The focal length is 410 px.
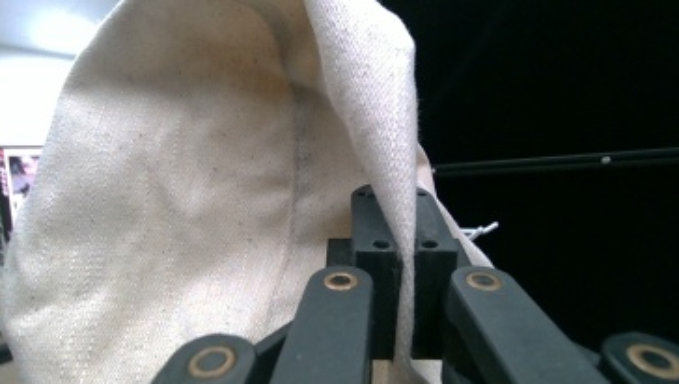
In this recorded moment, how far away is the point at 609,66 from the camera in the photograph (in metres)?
0.923

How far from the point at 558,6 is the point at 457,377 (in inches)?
44.28

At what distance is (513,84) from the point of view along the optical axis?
1.027 meters

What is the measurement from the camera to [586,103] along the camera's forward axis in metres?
0.956

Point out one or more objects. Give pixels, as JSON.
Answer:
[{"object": "hat", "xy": [211, 213]}]

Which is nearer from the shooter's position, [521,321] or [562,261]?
[521,321]

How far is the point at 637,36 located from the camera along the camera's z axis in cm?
89.2

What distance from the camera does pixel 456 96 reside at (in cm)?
110.5

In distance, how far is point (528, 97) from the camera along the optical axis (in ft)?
3.329

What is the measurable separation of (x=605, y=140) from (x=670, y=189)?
0.582 feet

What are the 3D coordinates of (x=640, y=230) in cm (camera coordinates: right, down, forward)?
(72.8, 9.3, 95.7)

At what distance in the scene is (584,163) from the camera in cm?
96.9

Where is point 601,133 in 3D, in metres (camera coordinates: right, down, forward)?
(0.628, -0.141, 0.952)

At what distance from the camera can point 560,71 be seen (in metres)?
0.971

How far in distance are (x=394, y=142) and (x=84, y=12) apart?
3131 mm

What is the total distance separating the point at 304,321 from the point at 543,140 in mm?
1100

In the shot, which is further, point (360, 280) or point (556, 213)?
point (556, 213)

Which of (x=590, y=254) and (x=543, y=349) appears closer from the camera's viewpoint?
(x=543, y=349)
